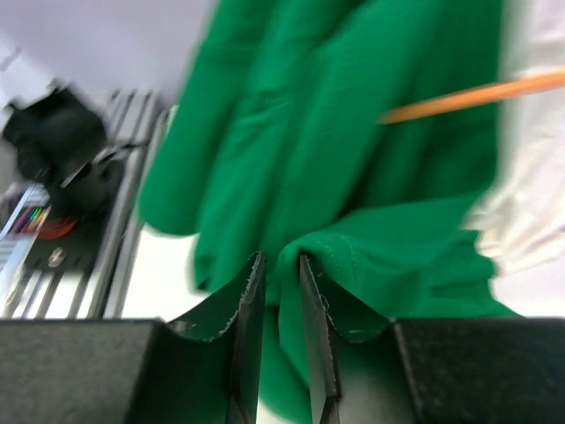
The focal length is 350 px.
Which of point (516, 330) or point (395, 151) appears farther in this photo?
point (395, 151)

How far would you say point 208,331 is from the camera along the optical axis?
0.069m

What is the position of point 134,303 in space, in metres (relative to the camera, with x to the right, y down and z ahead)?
(-0.158, 0.091, 0.358)

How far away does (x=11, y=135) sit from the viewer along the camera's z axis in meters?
0.323

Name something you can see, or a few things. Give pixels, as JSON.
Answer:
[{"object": "hanger", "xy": [477, 96]}]

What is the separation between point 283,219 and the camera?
6.25 inches

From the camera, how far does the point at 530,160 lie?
357mm

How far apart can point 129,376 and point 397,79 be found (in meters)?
0.155

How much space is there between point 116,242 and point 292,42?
348 millimetres

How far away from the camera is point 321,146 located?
0.498 feet

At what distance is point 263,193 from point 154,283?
26.9 centimetres

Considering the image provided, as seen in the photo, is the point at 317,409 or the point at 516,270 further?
the point at 516,270

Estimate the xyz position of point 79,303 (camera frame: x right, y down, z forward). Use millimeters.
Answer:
(-212, 90, 353)

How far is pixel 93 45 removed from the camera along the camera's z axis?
0.584 metres

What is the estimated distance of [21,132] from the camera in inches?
12.47

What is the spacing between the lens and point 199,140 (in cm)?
19.0

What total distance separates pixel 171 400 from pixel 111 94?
2.346 feet
